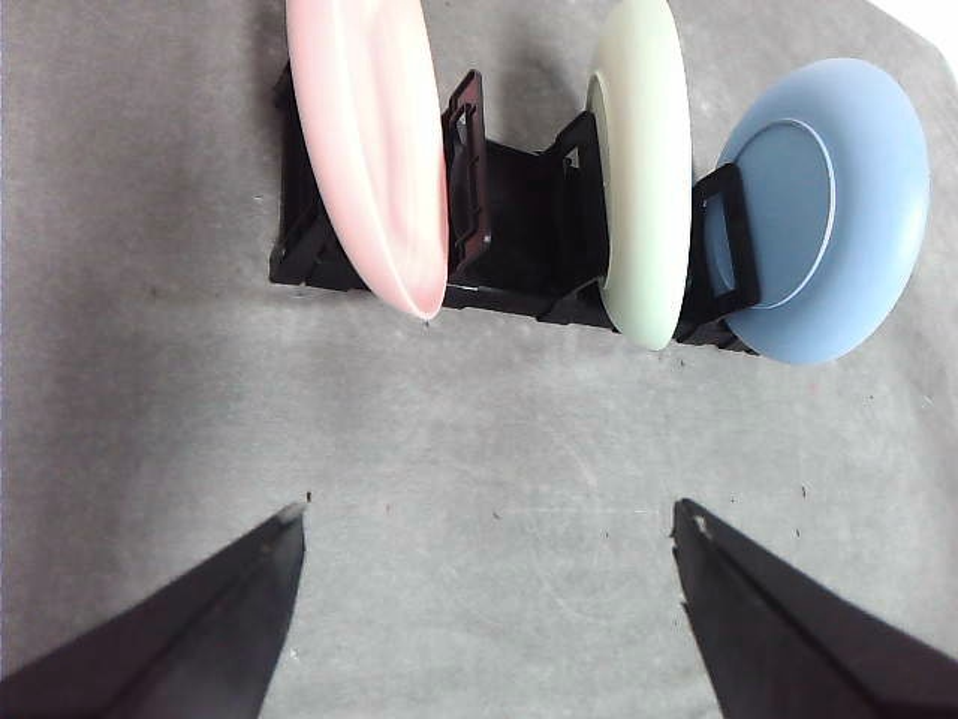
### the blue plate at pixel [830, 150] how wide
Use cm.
around 11.5 cm

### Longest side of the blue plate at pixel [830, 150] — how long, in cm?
around 17.9 cm

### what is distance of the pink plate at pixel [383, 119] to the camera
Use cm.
around 34.1 cm

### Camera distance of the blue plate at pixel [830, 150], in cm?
around 38.9 cm

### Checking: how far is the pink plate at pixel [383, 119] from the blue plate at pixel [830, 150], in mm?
around 251 mm

